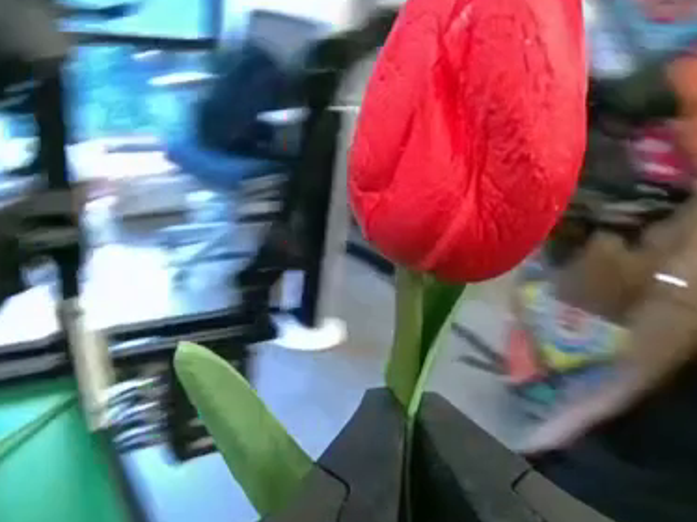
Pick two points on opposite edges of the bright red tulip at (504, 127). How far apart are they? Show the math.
True span ≈ 3.5 cm
Opposite edges: (355, 127), (586, 127)
Span in pixels = 586 - 355 = 231 px
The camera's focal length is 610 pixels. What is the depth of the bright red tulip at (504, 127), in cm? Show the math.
Depth = focal length * true span / span in pixels = 610 * 3.5 / 231 = 9.2 cm
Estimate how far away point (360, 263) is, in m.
3.175
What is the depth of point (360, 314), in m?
2.705
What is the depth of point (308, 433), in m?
1.960
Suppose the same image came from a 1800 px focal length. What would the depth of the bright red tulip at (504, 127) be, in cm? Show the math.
Depth = focal length * true span / span in pixels = 1800 * 3.5 / 231 = 27.3 cm
